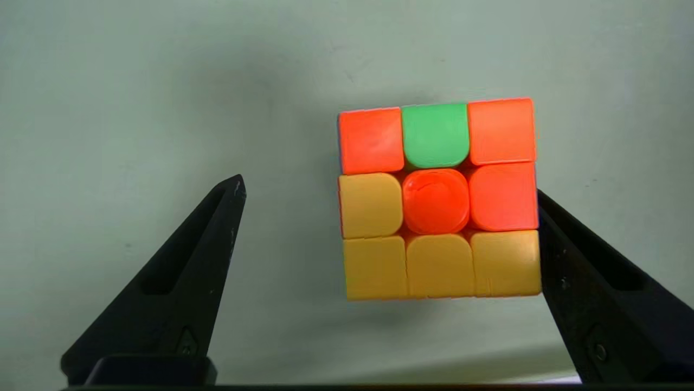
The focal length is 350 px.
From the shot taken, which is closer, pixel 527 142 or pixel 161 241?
pixel 527 142

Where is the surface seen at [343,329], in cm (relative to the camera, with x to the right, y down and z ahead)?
(-0.1, 5.9, 15.8)

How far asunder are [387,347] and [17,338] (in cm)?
18.8

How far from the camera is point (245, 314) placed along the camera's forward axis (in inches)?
6.43

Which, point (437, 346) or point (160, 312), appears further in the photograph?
point (437, 346)

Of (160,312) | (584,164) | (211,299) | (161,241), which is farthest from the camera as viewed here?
(161,241)

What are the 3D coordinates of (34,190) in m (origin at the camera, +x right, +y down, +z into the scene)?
(-0.160, -0.004, 0.177)

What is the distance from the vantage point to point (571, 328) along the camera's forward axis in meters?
0.086

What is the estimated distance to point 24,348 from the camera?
17.8 cm

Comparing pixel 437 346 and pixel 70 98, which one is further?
pixel 70 98

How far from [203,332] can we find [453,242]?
6.9cm

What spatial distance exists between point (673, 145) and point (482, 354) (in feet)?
0.383

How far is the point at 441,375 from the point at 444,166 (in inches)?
4.05

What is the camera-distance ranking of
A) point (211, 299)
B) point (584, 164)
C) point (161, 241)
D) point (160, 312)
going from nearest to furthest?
point (160, 312) < point (211, 299) < point (584, 164) < point (161, 241)

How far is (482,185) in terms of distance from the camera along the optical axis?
0.097m

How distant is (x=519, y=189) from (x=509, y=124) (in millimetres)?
18

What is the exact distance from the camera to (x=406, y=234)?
0.101 metres

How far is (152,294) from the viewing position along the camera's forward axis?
76 millimetres

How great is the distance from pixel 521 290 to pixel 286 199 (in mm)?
103

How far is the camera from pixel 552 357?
147 mm

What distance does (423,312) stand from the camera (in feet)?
0.504

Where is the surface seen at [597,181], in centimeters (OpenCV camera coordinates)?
(10.5, -0.7, 14.5)

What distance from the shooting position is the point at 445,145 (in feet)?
0.319
